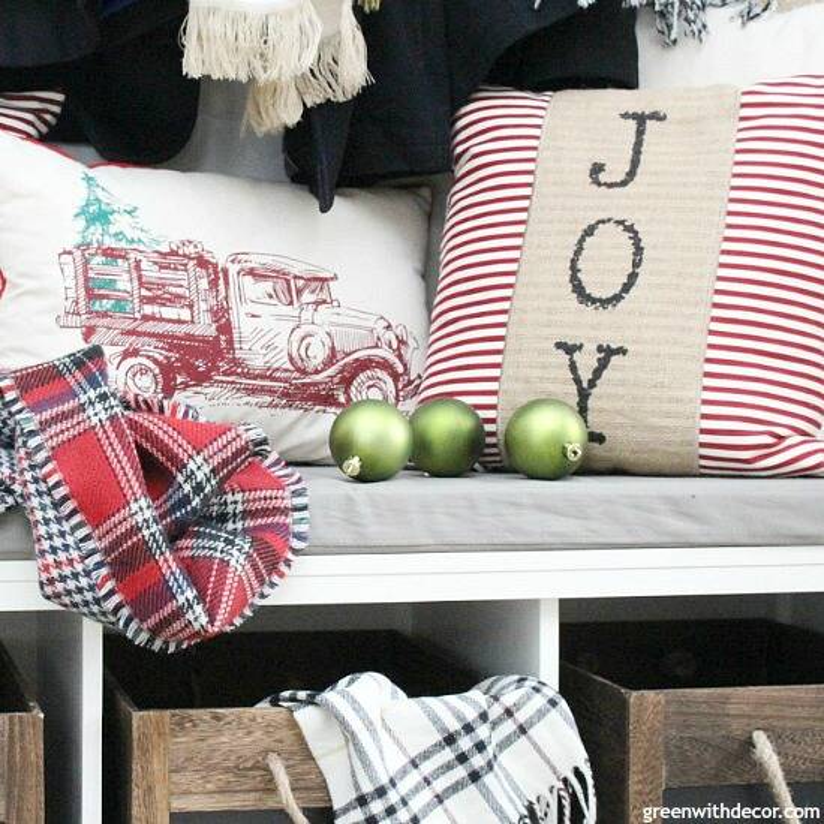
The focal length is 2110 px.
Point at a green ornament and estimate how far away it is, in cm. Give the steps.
Pixel: (370, 441)
Edge pixels: (333, 456), (408, 426)
Size in pixels = √((408 - 333)² + (456 - 426)²) = 81 px
Physical size ≈ 8.0 cm
Distance from the camera = focal length · physical size / size in pixels = 2110 · 8.0 / 81 = 208.4 cm
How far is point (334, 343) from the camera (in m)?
2.368
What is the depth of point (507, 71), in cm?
246.2
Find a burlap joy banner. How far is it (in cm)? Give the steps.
Pixel: (623, 270)
Edge pixels: (603, 468), (641, 93)
Size in pixels = √((641 - 603)² + (468 - 93)²) = 377 px
Physical size ≈ 40.2 cm
Distance from the camera = focal length · physical size / size in pixels = 2110 · 40.2 / 377 = 225.0 cm
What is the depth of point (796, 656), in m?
2.356
